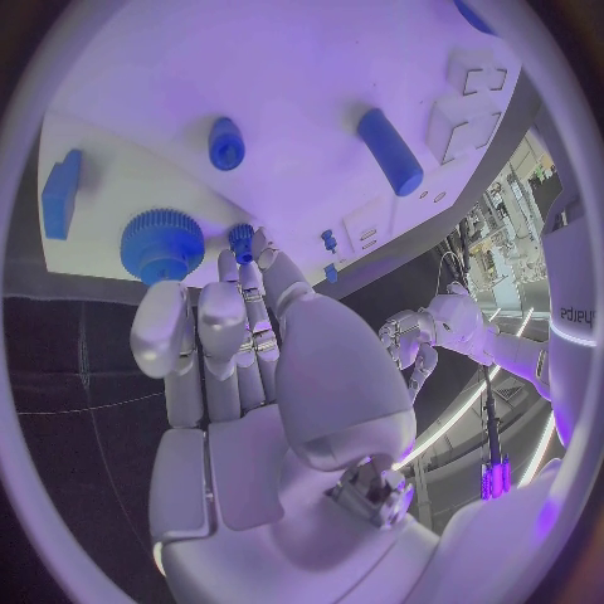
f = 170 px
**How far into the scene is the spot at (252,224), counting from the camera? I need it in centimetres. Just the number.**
12.5

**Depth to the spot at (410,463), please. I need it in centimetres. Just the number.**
166.2

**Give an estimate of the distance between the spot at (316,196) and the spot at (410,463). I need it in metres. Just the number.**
2.947

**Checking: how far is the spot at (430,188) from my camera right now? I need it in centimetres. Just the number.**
14.4

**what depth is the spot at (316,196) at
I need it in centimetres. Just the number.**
11.1

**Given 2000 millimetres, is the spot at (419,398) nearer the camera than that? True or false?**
True.

